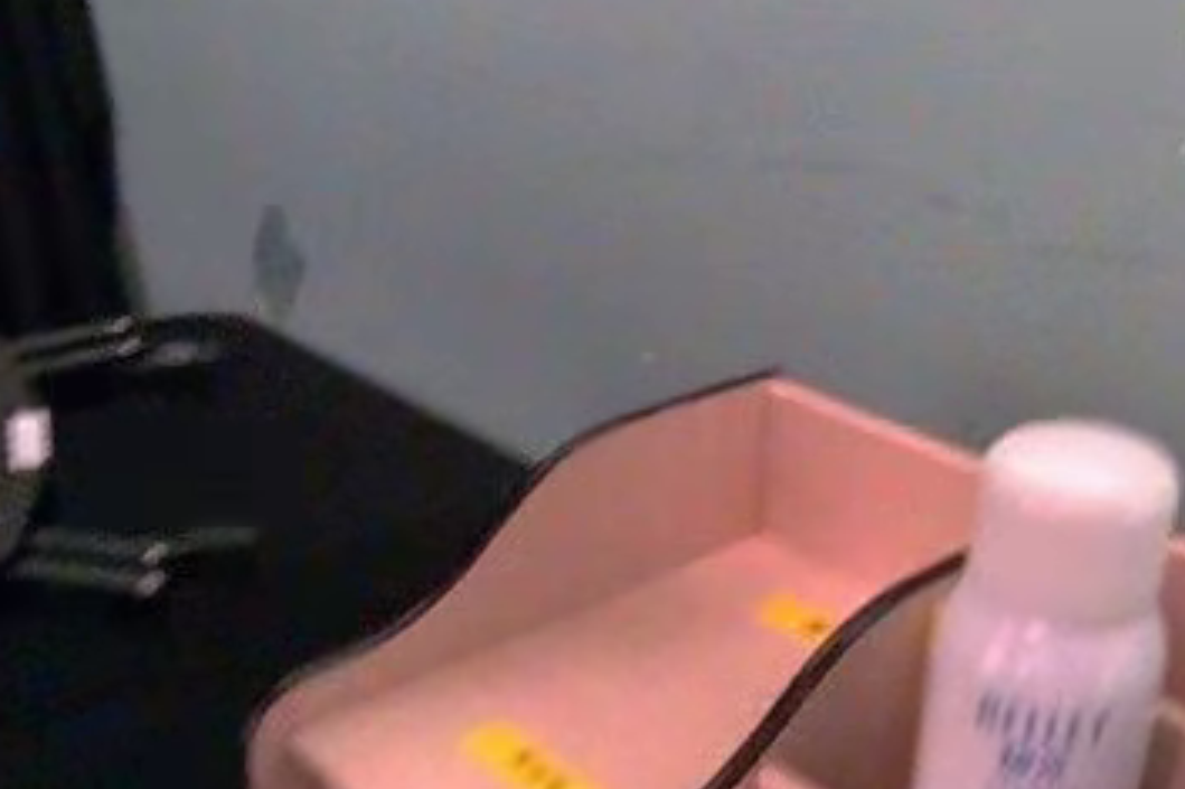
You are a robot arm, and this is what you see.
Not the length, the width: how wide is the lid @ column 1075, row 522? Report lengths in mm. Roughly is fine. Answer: Best guess: 34 mm.
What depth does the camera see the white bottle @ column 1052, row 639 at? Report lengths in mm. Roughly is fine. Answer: Maybe 240 mm.
